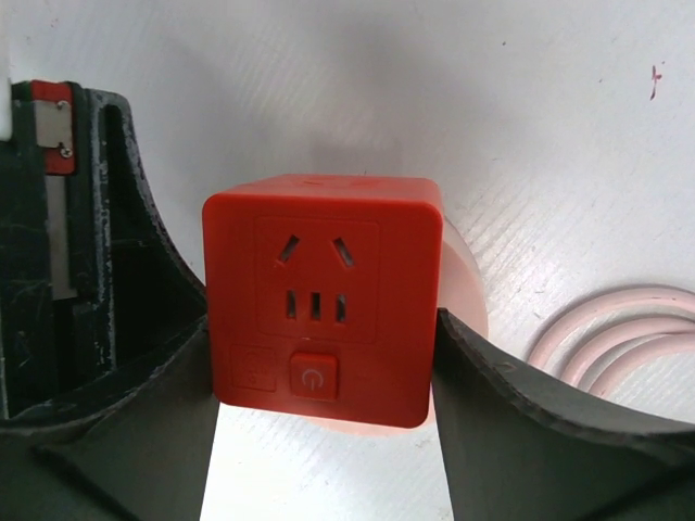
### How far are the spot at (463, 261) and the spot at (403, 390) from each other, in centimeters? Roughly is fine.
9

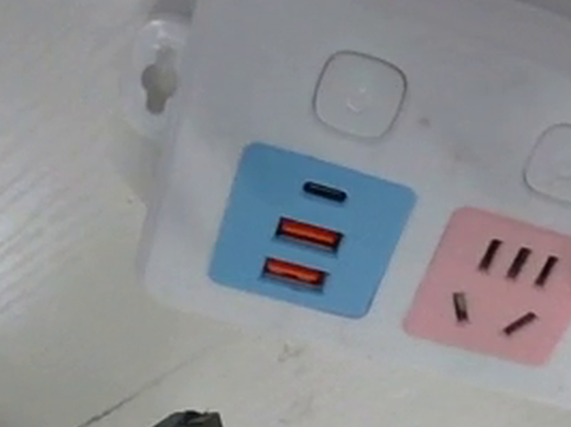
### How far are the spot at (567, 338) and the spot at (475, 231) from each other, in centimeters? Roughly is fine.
4

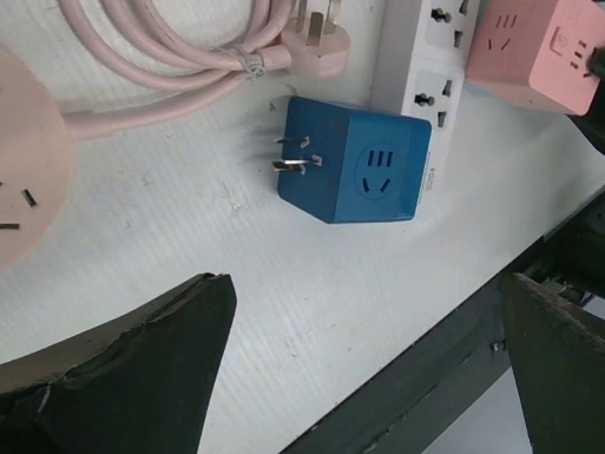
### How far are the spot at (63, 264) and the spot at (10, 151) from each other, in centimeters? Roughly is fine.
7

